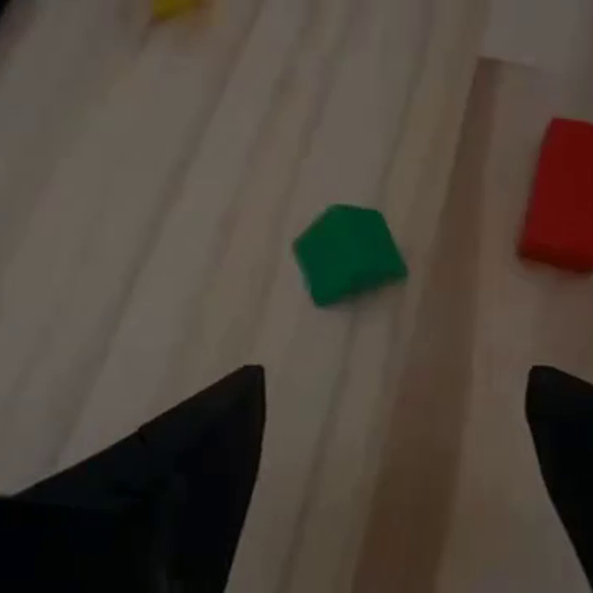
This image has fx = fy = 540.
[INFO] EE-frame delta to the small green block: 0in to the left, 0in up and 4in forward.
